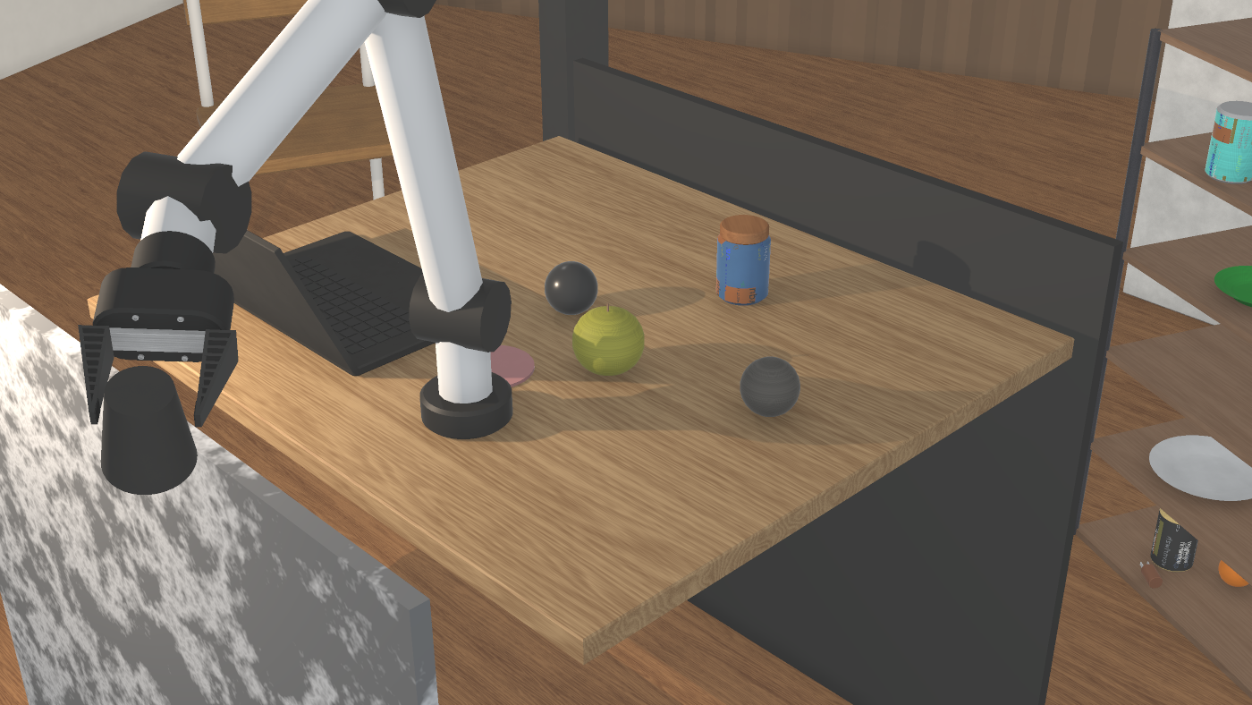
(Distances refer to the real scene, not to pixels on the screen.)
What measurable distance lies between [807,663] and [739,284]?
0.863 meters

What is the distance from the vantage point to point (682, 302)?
195.9 cm

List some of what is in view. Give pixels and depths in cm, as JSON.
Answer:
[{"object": "laptop", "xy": [341, 289], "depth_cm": 196.6}, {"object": "cup", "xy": [145, 433], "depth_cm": 112.7}]

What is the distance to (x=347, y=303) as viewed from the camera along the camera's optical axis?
1.932 meters

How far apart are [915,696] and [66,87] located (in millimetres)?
3791

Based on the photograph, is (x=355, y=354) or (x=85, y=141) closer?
(x=355, y=354)

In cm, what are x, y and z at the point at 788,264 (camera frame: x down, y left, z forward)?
(-11.7, -21.6, 205.4)

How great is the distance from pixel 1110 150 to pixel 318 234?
3068 mm

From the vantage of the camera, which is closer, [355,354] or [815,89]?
[355,354]

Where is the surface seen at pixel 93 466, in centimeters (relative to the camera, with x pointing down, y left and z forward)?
(11.9, 55.5, 161.1)

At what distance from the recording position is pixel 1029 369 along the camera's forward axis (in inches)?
71.69

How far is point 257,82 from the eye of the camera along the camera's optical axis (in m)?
1.323

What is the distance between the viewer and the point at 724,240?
192.2 cm

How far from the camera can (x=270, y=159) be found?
129.99 inches

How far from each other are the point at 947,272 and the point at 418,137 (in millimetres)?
853

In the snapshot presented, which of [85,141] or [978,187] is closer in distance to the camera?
[978,187]

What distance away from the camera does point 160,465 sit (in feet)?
3.775

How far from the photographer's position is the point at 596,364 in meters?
1.764
